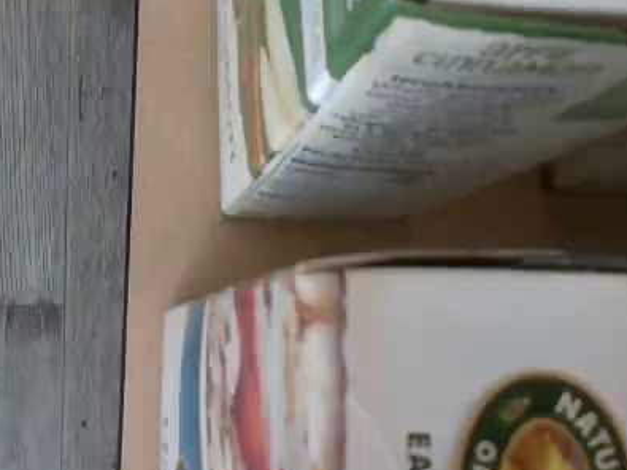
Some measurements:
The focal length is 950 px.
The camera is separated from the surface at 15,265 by 15 in.
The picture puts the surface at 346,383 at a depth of 4 in.
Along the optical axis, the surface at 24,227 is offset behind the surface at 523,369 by 11 in.
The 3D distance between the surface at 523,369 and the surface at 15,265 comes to 12 in.
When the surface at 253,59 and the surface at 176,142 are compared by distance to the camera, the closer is the surface at 253,59.
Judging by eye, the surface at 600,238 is 13 in from the camera.
